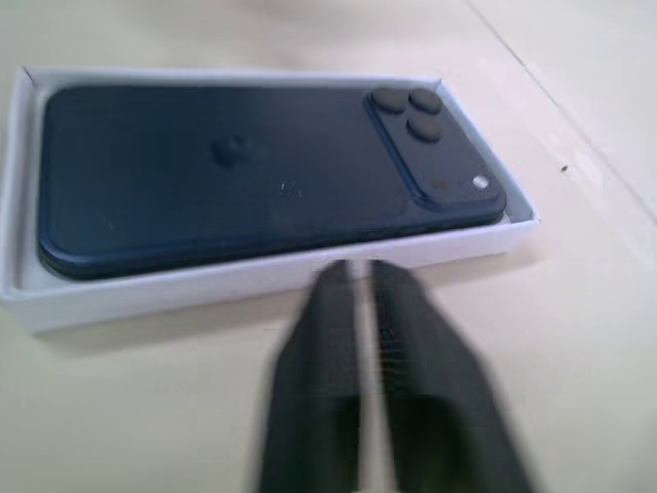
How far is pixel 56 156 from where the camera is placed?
125 millimetres

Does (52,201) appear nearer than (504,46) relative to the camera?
Yes

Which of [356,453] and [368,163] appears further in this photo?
[368,163]

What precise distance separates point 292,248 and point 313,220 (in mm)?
12

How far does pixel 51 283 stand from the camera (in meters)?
0.11

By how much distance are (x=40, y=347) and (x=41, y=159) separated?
0.06 m

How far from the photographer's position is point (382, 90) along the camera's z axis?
7.16 inches

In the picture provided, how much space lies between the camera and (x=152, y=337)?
12.7 centimetres

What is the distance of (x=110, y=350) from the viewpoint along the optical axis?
0.12 meters

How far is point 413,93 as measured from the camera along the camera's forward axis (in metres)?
0.18

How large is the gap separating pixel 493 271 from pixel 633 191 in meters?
0.13

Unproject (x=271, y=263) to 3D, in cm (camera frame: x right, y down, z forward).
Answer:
(-1.5, 0.5, 11.8)

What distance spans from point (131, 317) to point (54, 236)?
0.03 m

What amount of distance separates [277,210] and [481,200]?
8.7 centimetres

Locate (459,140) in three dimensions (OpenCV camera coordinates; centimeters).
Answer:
(6.0, -4.7, 17.8)

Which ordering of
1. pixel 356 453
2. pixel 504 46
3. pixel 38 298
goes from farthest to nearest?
pixel 504 46 → pixel 38 298 → pixel 356 453

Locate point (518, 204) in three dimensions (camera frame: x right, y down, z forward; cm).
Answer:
(8.5, -1.8, 17.6)

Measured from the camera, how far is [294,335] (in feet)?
0.24

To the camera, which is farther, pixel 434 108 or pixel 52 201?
pixel 434 108

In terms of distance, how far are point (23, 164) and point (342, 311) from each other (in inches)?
4.83

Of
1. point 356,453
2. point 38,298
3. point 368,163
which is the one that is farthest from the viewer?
point 368,163

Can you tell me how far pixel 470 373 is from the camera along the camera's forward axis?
65 millimetres

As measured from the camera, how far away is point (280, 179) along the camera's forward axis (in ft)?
0.45
